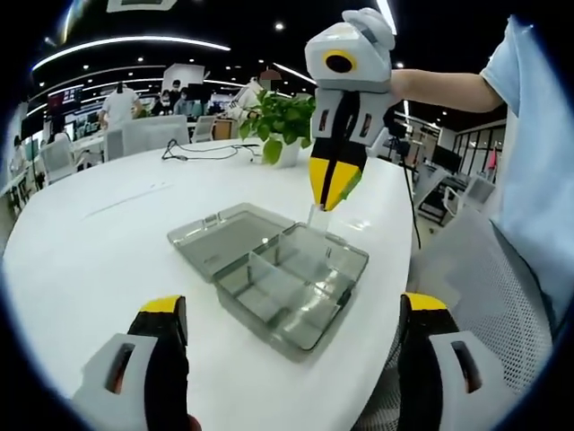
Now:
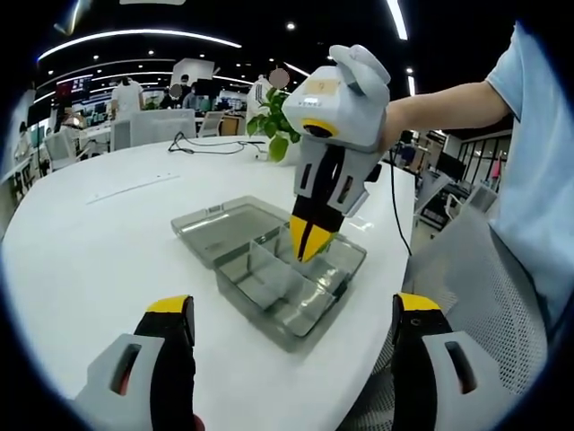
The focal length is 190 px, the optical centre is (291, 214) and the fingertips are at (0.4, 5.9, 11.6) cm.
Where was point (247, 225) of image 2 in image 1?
[245, 234]
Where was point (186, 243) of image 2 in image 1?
[184, 257]
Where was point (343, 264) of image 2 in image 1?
[346, 269]
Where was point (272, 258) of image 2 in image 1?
[271, 268]
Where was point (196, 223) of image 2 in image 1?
[193, 234]
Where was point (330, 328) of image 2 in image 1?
[336, 336]
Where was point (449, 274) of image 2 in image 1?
[453, 272]
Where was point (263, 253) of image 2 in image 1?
[262, 264]
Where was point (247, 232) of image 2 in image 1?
[246, 241]
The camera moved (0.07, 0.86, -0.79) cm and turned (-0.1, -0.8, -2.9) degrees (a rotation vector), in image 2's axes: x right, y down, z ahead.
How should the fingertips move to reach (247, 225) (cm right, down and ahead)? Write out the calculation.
Match in image 1: (245, 234)
Lens distortion: small
With the camera's turn undone = (245, 234) rotated by (0.1, 0.8, 2.9) degrees = (247, 231)
Disparity in y = 231 − 225 = 6 px, too small to triangulate
Estimated depth ≈ 27.7 cm
Right of the camera = (x − centre x) × depth / focal length = (247 − 291) × 27.7 / 190 = -6.4 cm
Down from the camera = (y − centre y) × depth / focal length = (225 − 214) × 27.7 / 190 = 1.6 cm
From the fingertips = (right, down, depth) − fingertips = (-6.4, 1.6, 27.7) − (0.4, 5.9, 11.6) = (-6.8, -4.3, 16.1) cm
Between the fingers? no
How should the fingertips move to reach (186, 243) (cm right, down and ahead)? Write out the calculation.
Match in image 1: (184, 257)
Lens distortion: too large to triangulate
Estimated depth ≈ 20.7 cm
Right of the camera ≈ -13.0 cm
Down from the camera ≈ 3.6 cm
From the fingertips = (right, down, depth) − fingertips = (-13.0, 3.6, 20.7) − (0.4, 5.9, 11.6) = (-13.4, -2.3, 9.1) cm
Between the fingers? no
